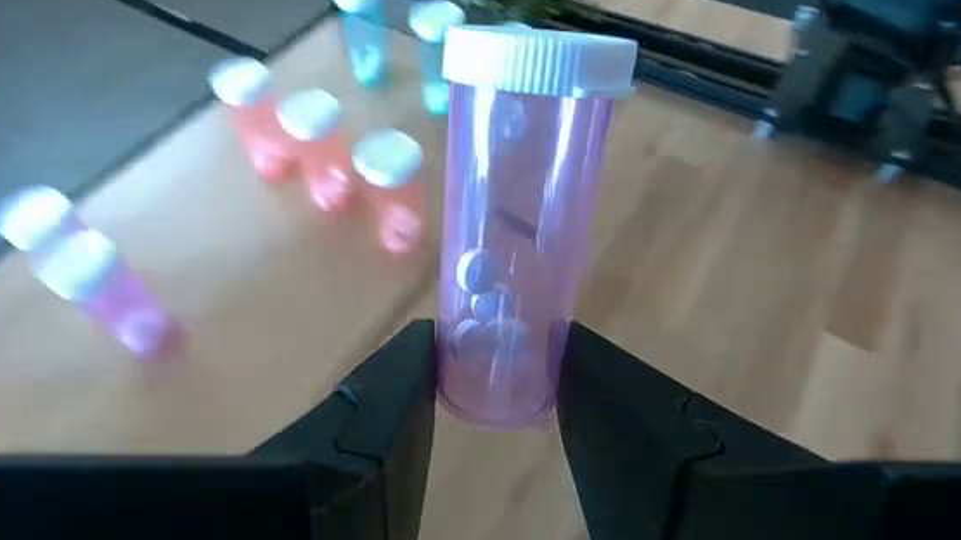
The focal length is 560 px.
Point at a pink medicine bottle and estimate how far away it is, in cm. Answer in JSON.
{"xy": [238, 75], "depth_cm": 27.7}
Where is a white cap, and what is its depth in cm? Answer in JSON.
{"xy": [508, 57], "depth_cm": 8.1}
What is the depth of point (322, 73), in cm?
37.5
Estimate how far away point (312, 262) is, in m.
0.282
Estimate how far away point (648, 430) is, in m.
0.067
